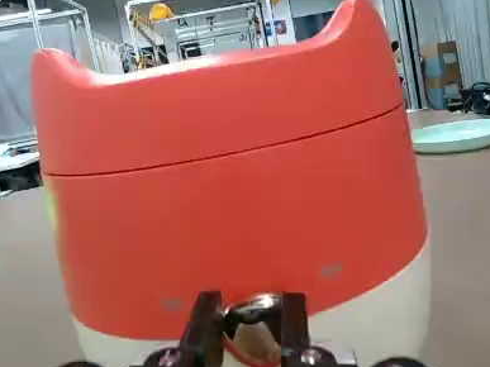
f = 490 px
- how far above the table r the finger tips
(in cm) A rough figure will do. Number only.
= 10
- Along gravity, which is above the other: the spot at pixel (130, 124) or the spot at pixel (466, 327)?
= spot at pixel (130, 124)
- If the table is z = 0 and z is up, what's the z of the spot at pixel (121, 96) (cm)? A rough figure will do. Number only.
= 18
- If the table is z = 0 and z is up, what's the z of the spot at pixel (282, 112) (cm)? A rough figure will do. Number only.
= 16
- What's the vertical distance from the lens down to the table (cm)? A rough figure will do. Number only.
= 17
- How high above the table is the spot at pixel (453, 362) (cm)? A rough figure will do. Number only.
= 0
